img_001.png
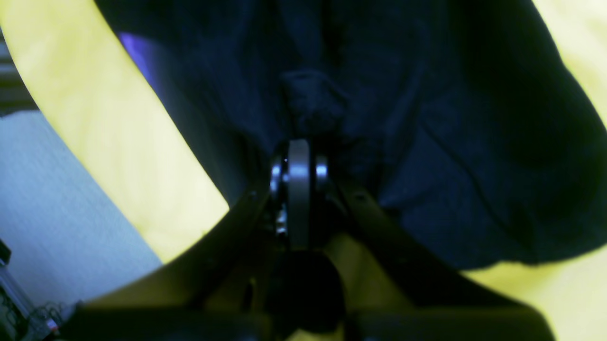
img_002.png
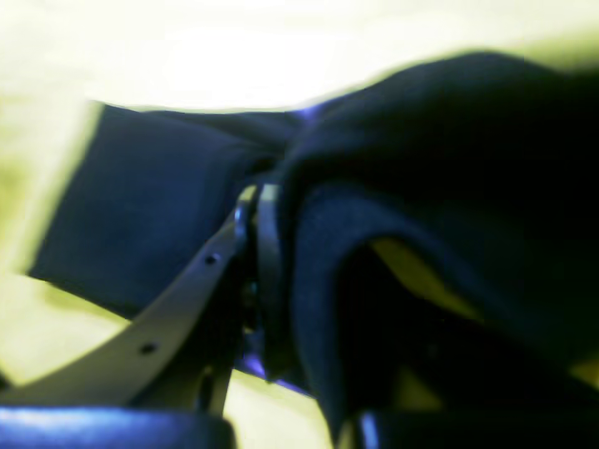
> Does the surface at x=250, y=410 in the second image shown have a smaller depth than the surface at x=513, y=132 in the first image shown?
no
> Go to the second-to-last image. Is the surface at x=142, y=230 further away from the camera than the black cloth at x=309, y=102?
yes
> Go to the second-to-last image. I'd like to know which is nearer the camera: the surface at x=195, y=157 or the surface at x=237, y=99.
surface at x=237, y=99
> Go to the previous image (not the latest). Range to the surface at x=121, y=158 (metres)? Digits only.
0.189
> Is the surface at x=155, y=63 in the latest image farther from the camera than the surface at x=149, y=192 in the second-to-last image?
yes
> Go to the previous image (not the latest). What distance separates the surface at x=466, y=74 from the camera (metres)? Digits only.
0.141
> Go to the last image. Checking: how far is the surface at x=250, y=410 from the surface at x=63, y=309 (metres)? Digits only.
0.179
